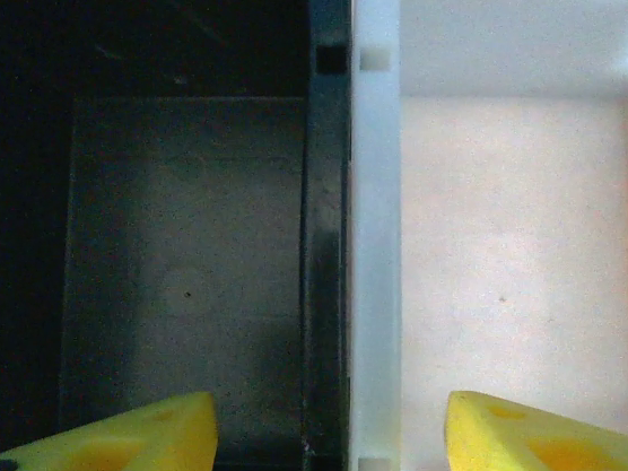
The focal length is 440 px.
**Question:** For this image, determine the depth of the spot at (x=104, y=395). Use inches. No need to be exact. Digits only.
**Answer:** 7

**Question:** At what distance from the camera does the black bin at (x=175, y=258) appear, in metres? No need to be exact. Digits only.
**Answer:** 0.18

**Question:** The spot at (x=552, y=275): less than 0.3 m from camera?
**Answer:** Yes

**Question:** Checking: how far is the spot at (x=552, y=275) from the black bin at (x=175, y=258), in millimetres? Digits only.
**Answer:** 147

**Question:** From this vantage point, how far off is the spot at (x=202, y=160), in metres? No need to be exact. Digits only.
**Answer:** 0.18

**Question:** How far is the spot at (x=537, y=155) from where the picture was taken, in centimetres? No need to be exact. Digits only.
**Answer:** 17

